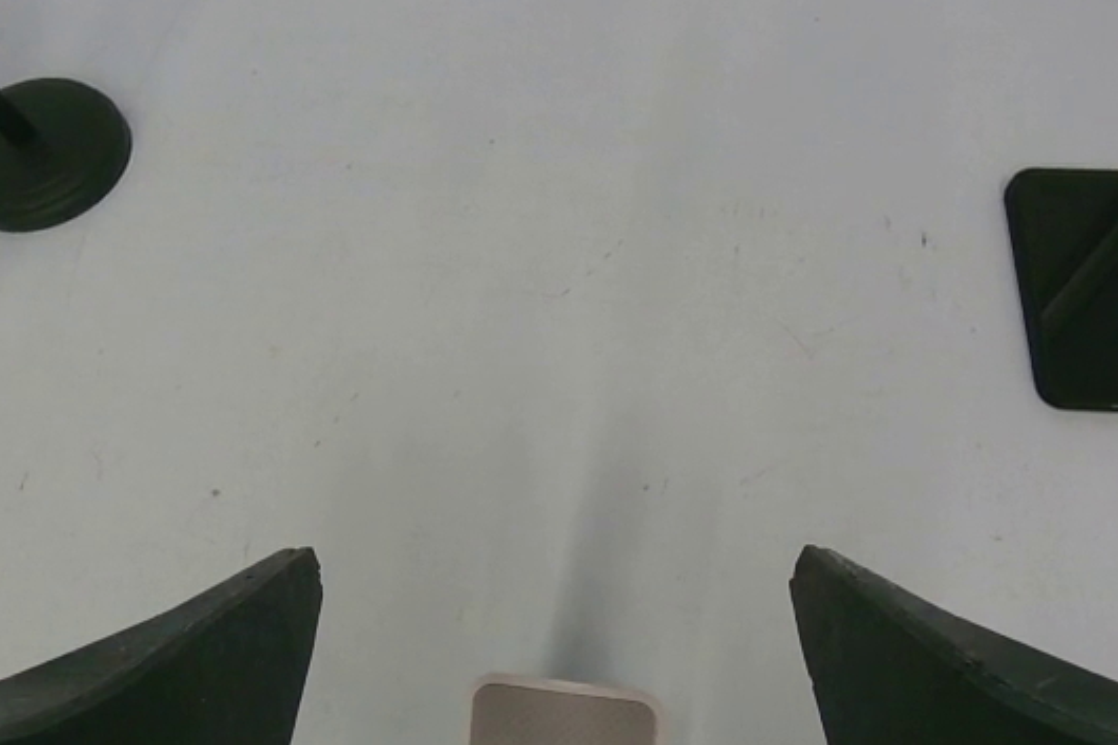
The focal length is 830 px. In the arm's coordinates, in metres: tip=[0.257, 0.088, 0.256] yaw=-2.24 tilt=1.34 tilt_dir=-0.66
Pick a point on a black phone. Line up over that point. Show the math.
Black phone: pixel (1106, 330)
Going straight down, the gripper lands at: (580, 693)
Error right in the image: about 0.276 m
Error up in the image: about 0.201 m
Image right, in the arm's axes = (cos(yaw), sin(yaw)) = (cos(-2.24), sin(-2.24)) = (-0.620, -0.784)
Image up, in the arm's axes = (-sin(yaw), cos(yaw)) = (0.784, -0.620)
Move = error right * image right + error up * image up = 0.276 * (-0.620, -0.784) + 0.201 * (0.784, -0.620) = (-0.014, -0.341) m
New position = tip + move = (0.257, 0.088) + (-0.014, -0.341) = (0.243, -0.253) m
Distance to move = sqrt((-0.014)^2 + (-0.341)^2) = 0.341 m
Lined up to begin with (within 0.02 m)? 0.341 >= 0.02, so no
